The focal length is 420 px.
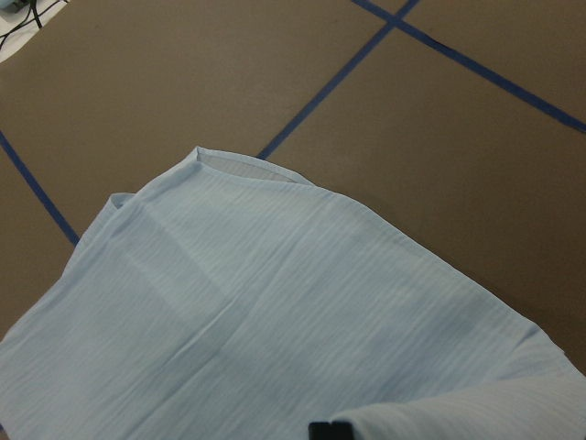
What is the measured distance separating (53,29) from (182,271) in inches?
16.53

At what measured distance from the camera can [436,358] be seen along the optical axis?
32.1cm

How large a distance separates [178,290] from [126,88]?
26.3cm

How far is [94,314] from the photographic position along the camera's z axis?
0.400m

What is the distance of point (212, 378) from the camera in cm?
36.0

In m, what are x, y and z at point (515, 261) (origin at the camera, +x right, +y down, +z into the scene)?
(0.172, 0.034, 0.330)

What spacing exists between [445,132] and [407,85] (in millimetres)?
62

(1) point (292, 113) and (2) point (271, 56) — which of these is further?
(2) point (271, 56)

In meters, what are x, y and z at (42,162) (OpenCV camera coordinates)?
(-0.296, -0.066, 0.497)

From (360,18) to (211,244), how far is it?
0.925 feet

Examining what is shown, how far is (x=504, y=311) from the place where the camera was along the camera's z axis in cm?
31.9

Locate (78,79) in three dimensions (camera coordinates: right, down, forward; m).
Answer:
(-0.270, -0.174, 0.529)

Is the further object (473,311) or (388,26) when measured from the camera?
(388,26)

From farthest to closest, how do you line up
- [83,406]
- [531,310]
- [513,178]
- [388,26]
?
1. [388,26]
2. [83,406]
3. [513,178]
4. [531,310]

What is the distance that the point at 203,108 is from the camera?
46.2cm

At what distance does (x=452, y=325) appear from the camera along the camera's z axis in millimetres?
326

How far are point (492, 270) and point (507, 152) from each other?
0.343ft

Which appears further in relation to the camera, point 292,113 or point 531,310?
point 292,113

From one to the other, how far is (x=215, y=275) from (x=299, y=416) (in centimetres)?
14.0

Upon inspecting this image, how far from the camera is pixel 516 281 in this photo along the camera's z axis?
325mm

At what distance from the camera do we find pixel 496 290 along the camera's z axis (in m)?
0.327

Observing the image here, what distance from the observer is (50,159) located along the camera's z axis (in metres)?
0.496

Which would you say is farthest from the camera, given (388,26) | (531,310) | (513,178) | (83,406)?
(388,26)
